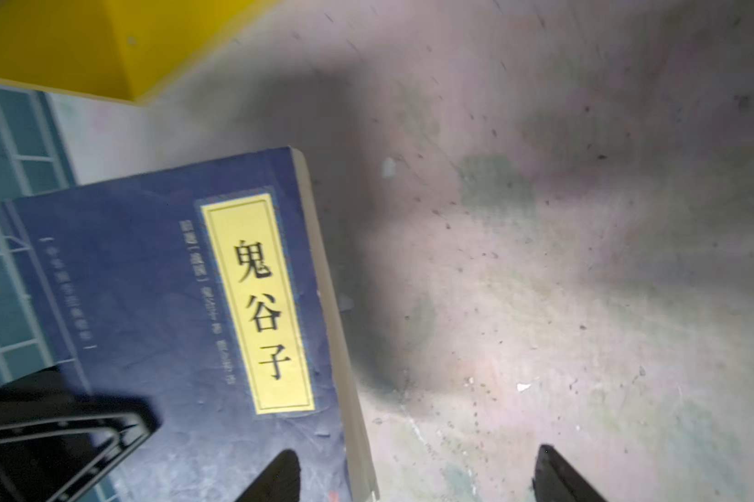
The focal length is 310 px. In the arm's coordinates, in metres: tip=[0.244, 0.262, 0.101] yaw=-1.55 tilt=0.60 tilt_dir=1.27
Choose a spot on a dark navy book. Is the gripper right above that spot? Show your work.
Dark navy book: at (168, 264)
Where the gripper would land: (500, 341)
Error right in the picture ≈ -0.114 m
Error up in the picture ≈ 0.044 m
Picture right, in the arm's axes = (cos(yaw), sin(yaw)) = (cos(-1.55), sin(-1.55)) = (0.021, -1.000)
Picture up, in the arm's axes = (-sin(yaw), cos(yaw)) = (1.000, 0.021)
Move = error right * picture right + error up * picture up = -0.114 * (0.021, -1.000) + 0.044 * (1.000, 0.021) = (0.042, 0.115) m
New position = tip + move = (0.244, 0.262) + (0.042, 0.115) = (0.286, 0.377) m
Length of the move = sqrt(0.042^2 + 0.115^2) = 0.122 m
Lined up (within 0.02 m)? 0.122 >= 0.02, so no
